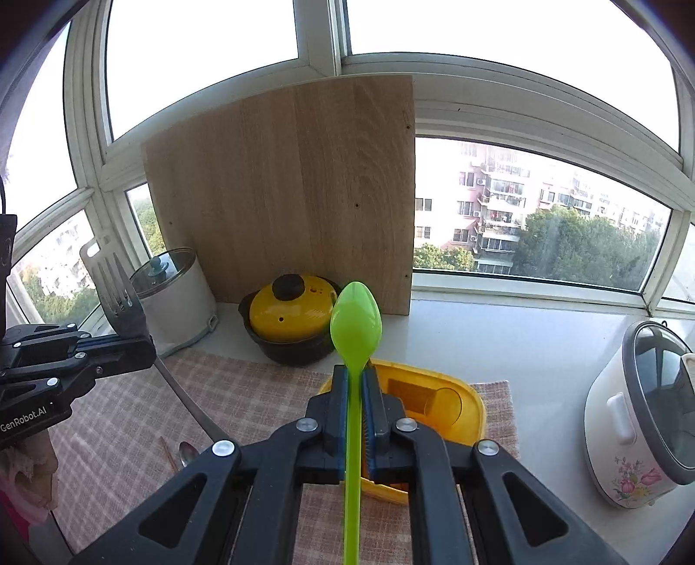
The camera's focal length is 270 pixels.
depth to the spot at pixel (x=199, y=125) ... 13.5 in
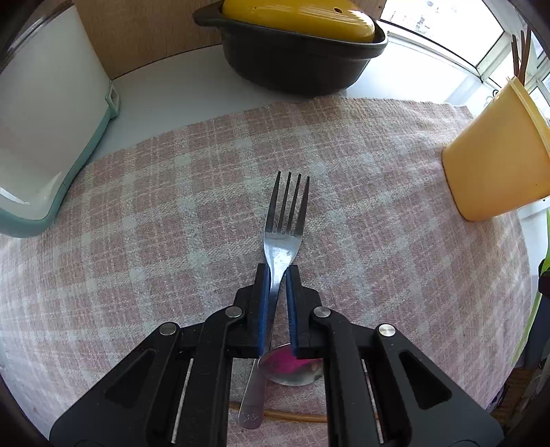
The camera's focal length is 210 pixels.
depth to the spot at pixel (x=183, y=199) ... 5.5 in
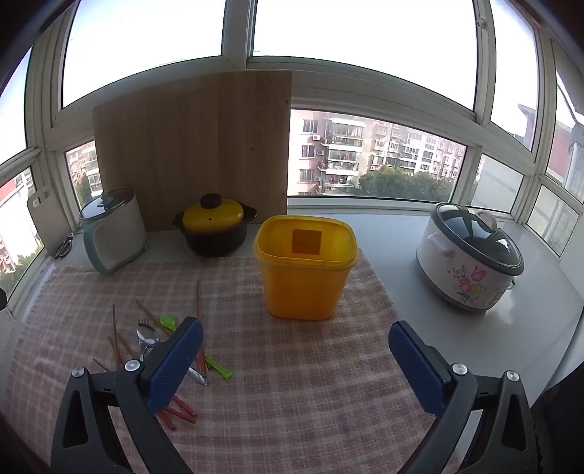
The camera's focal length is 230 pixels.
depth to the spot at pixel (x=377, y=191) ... 29.0 in
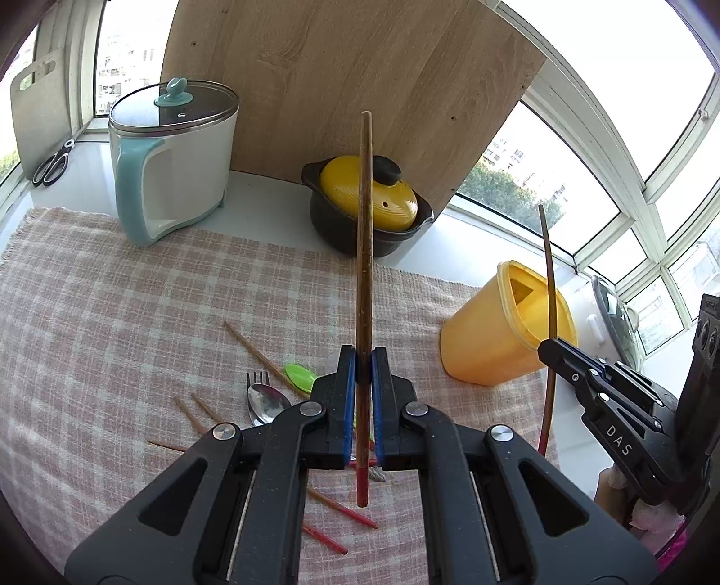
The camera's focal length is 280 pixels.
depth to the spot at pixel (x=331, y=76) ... 12.0 in
